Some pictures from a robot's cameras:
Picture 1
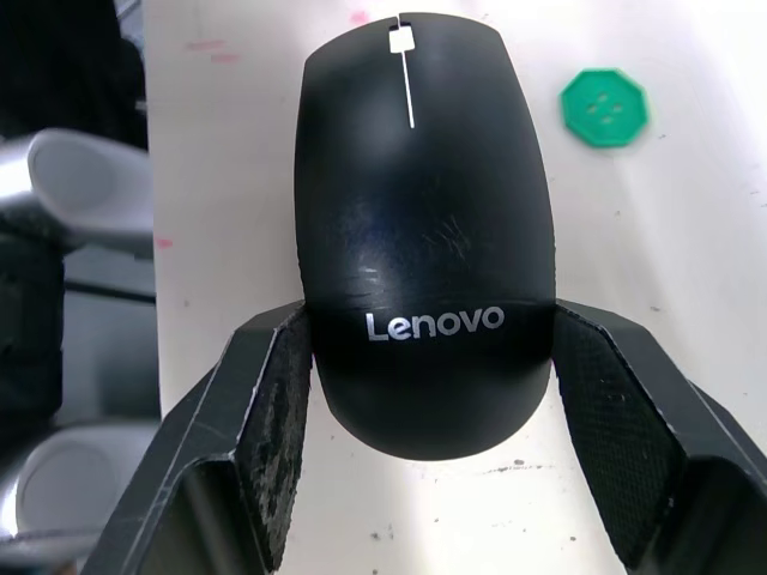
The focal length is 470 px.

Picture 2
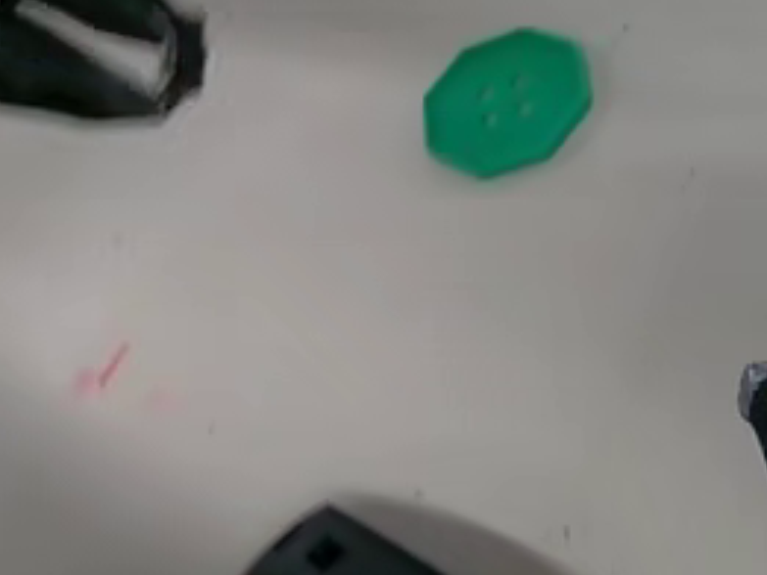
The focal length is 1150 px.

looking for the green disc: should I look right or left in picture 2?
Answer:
Right.
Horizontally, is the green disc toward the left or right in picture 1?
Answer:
Right.
